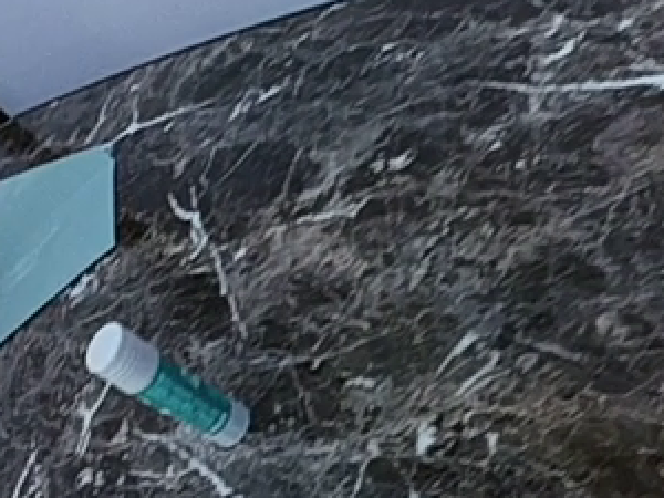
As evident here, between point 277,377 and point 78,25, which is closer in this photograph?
point 277,377

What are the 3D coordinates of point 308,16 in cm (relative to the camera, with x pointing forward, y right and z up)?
(57.0, -2.1, 17.9)

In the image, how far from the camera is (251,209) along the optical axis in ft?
1.525

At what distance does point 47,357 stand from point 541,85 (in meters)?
0.373

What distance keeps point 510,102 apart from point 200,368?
22.0 cm

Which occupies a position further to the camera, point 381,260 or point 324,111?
point 324,111

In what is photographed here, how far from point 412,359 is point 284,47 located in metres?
0.313

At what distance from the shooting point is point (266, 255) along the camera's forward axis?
0.430 m

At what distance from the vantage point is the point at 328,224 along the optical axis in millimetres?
415

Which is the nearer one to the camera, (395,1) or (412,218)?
(412,218)

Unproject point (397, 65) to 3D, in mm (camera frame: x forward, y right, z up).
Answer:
(465, 39, 115)

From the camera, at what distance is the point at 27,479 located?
1.488ft

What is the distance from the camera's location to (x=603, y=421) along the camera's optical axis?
265mm

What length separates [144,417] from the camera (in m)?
0.415

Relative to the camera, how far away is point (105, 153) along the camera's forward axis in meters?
0.630

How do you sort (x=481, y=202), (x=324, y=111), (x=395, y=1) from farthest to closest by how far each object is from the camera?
(x=395, y=1), (x=324, y=111), (x=481, y=202)

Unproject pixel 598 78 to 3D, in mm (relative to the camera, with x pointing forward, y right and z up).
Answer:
(366, 134, 89)

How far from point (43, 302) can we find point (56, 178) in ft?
0.507

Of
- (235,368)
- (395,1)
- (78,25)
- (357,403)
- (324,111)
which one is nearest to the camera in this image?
(357,403)

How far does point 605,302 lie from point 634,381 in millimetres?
39

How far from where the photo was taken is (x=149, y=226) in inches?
20.68

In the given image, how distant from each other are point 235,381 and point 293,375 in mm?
38

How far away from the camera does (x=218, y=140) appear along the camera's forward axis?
53.7 centimetres
